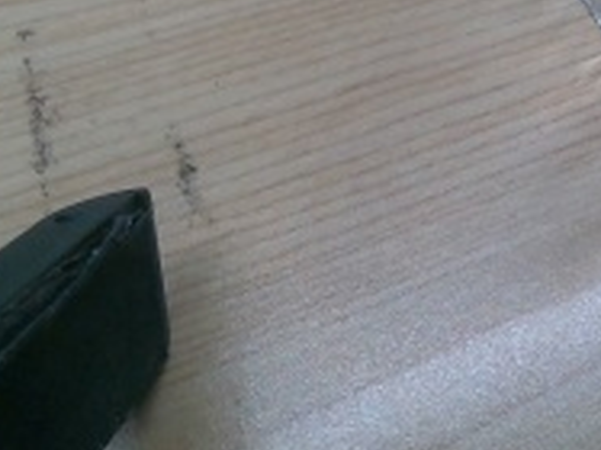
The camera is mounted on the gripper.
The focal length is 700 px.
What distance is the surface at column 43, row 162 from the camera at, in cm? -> 12.5cm.
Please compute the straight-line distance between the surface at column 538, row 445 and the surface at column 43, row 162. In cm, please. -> 9.1cm.
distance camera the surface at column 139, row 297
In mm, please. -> 86mm.
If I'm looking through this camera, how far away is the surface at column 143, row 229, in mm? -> 86mm.
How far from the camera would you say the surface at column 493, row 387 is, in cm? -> 10.0cm.
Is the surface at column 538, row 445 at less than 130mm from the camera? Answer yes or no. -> Yes.
